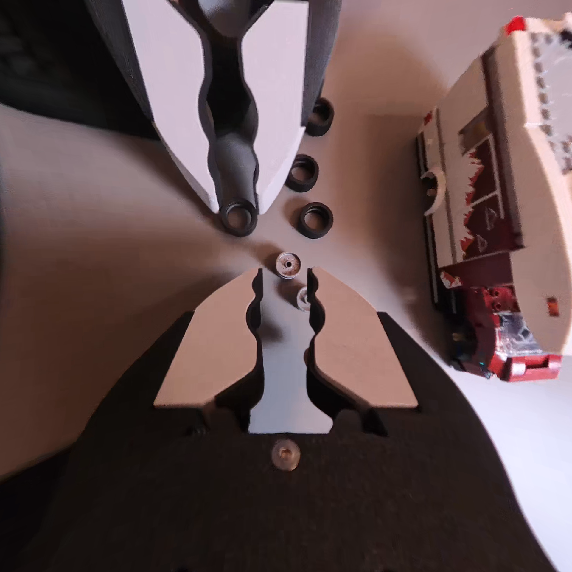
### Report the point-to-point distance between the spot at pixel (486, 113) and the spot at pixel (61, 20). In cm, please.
26 cm.

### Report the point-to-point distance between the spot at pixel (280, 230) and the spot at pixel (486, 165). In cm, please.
12 cm.

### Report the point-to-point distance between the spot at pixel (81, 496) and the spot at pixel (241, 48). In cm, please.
15 cm.

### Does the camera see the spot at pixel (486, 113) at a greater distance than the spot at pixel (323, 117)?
No.

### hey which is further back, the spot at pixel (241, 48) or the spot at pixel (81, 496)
The spot at pixel (241, 48).

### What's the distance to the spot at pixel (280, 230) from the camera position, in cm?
17 cm.

